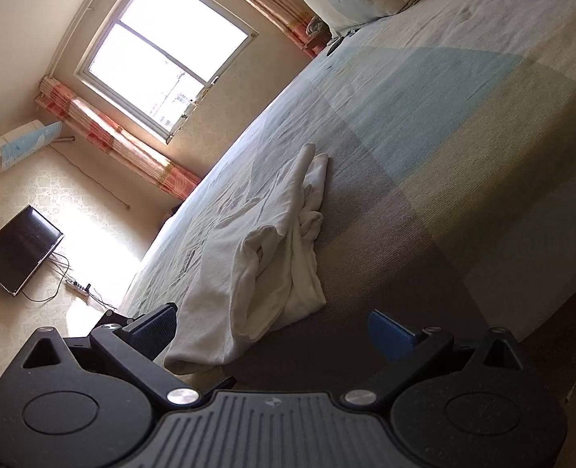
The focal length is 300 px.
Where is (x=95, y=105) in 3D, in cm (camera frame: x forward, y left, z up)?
(244.2, 195.9, 134.8)

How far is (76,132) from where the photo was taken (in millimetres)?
2550

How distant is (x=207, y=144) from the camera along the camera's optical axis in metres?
2.74

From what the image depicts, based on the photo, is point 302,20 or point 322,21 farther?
point 302,20

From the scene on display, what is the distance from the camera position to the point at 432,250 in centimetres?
16.2

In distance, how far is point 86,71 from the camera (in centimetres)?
230.3

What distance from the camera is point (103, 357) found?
2.64 inches

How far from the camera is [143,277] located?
44.33 inches

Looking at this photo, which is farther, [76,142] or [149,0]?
[76,142]

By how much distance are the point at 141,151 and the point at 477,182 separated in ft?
9.71

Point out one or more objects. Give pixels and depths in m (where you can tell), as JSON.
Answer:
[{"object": "TV", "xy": [18, 255], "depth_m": 1.439}, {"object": "bed sheet", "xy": [425, 132], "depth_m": 0.221}, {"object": "window", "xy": [166, 55]}]

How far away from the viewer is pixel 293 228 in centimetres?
26.9

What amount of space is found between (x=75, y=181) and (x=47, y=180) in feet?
0.99

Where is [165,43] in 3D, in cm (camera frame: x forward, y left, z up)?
(226.0, 112.0, 180.3)

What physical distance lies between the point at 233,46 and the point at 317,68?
71.62 inches

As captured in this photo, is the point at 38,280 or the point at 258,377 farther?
the point at 38,280

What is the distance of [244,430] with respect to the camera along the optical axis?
47 millimetres

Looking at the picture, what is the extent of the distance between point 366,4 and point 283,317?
0.85 metres
